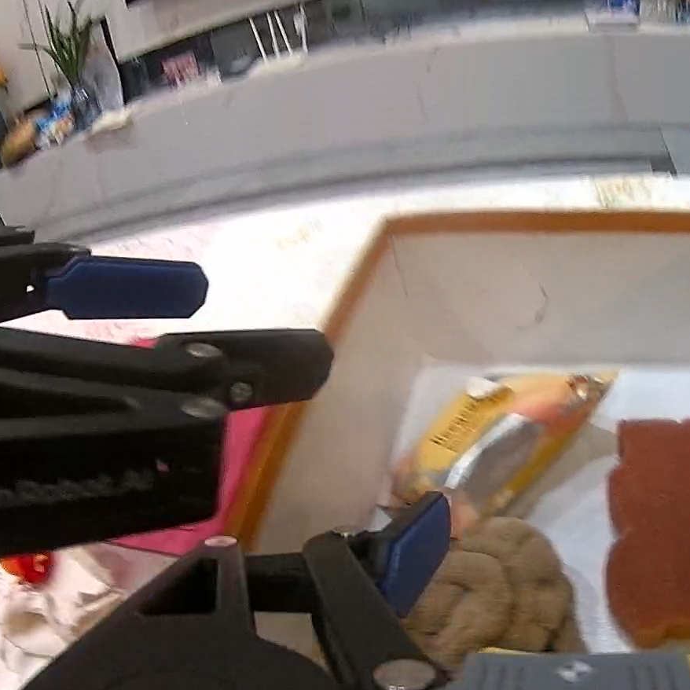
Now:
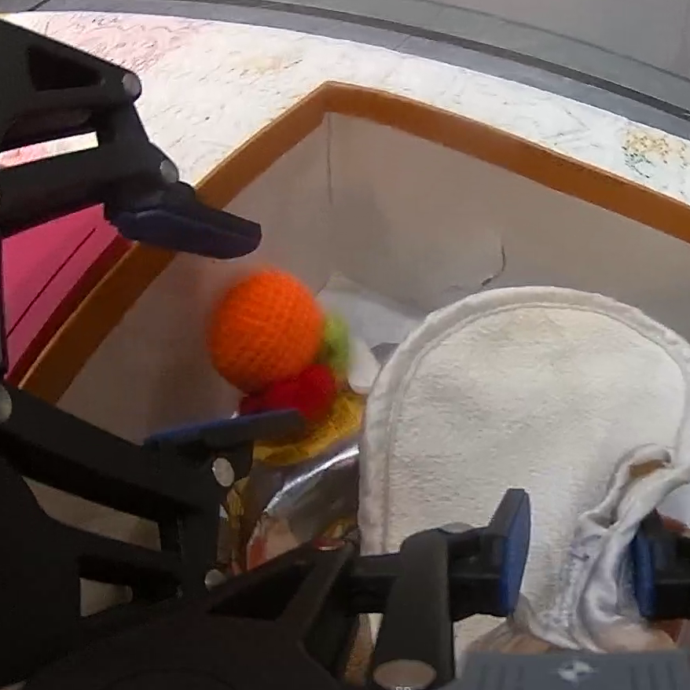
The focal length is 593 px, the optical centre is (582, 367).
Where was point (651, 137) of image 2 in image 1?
[614, 183]
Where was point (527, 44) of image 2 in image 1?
[481, 150]
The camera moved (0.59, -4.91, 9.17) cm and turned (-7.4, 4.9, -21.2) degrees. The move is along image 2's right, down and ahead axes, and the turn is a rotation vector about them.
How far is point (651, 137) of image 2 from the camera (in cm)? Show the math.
Match in image 1: (614, 183)
Lens distortion: too large to triangulate
Depth ≈ 43.0 cm
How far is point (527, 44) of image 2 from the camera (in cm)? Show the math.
Match in image 1: (481, 150)
Lens distortion: too large to triangulate
Depth ≈ 133.5 cm
